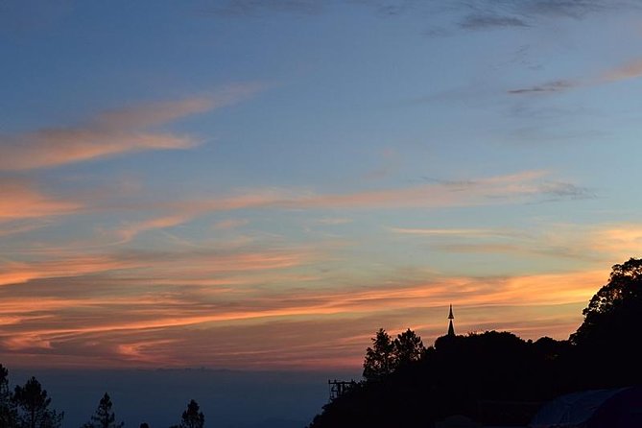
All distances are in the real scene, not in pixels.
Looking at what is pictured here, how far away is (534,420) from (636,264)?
130ft

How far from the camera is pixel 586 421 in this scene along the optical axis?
36.2 metres

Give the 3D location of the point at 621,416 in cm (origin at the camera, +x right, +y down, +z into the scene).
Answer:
(1035, 699, 3556)

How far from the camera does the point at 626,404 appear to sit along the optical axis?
35656 millimetres

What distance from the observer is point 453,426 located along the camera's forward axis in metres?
50.2

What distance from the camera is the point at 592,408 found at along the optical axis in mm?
36469

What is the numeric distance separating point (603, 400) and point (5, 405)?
166ft

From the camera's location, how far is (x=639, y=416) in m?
35.5

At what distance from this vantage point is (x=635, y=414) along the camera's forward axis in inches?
1399

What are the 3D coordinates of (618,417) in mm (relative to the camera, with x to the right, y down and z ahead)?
(10260, 7033, 35594)

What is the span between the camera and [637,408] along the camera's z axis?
3562cm

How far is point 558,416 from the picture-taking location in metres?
39.5

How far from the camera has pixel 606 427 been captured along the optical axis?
35.6 metres

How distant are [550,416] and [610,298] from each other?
40.2m

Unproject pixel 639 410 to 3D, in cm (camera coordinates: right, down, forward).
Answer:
(1099, 677, 3559)

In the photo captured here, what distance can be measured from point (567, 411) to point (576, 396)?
1.29 metres

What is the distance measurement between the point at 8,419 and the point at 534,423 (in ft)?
89.3
